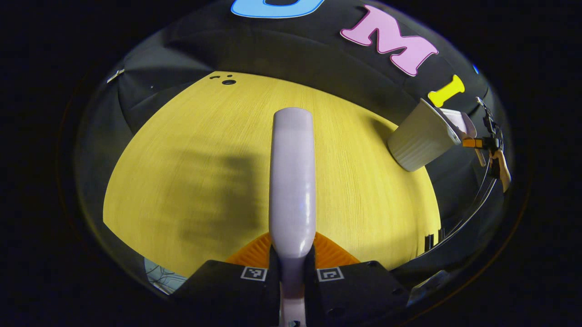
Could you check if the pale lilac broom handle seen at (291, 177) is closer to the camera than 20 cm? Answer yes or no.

Yes.

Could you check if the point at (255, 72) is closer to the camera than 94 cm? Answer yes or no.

Yes.

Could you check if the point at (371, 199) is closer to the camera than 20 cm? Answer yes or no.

No.

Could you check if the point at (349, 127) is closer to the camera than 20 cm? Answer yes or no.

No.

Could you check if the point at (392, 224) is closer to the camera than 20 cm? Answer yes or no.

No.

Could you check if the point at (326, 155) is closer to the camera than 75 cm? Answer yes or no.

Yes.

